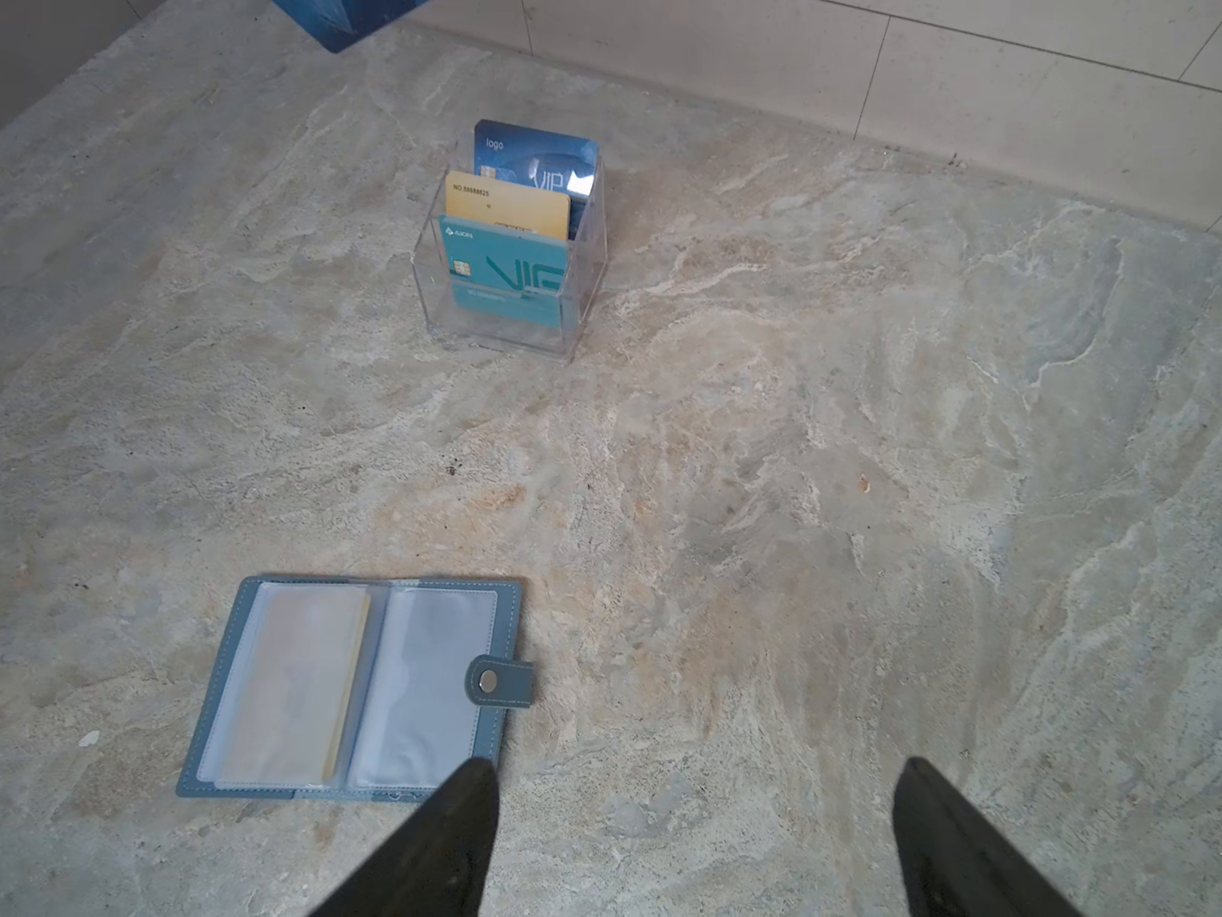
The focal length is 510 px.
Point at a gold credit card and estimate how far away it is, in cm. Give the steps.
Position in the image: (495, 202)
Edge pixels: (446, 192), (568, 217)
Size in pixels = √((568 - 446)² + (217 - 192)²) = 125 px
Actual size ≈ 8.5 cm
Depth = focal length × actual size / size in pixels = 510 × 8.5 / 125 = 34.7 cm
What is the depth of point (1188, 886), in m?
0.25
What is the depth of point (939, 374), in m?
0.36
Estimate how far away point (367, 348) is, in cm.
36.5
